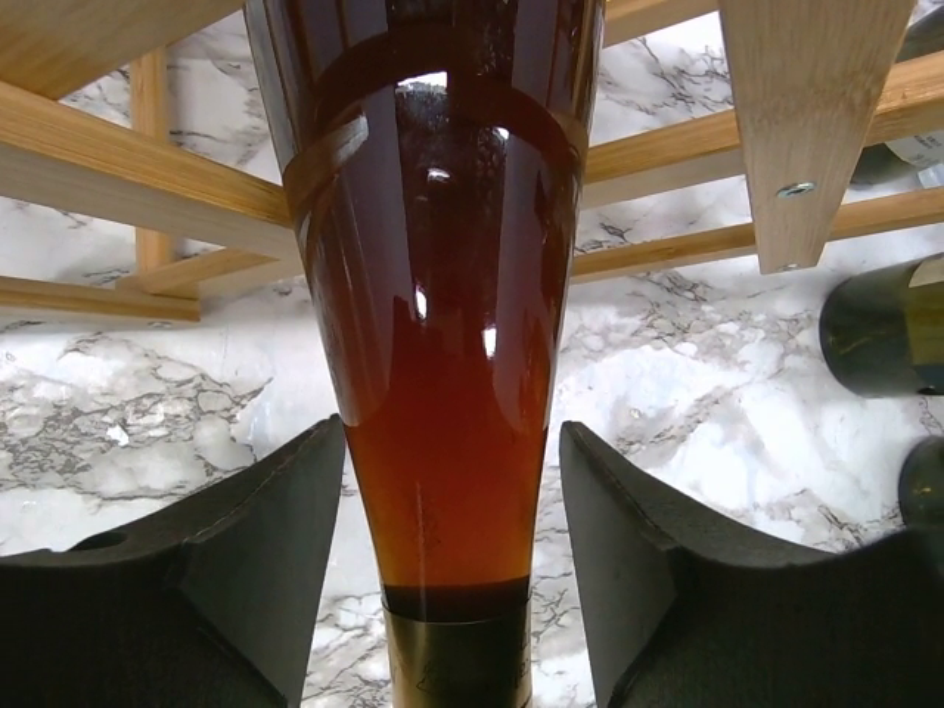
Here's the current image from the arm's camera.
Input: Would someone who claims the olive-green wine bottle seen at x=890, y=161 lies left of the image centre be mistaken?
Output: yes
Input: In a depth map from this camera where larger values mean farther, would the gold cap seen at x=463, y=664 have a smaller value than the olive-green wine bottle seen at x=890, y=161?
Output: yes
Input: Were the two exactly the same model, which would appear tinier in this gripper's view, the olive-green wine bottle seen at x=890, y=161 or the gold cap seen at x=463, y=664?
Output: the olive-green wine bottle
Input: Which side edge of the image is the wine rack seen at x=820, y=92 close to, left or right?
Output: right
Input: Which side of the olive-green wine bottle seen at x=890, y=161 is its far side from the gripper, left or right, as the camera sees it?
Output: right
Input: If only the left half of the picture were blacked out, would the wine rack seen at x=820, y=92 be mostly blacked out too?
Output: no
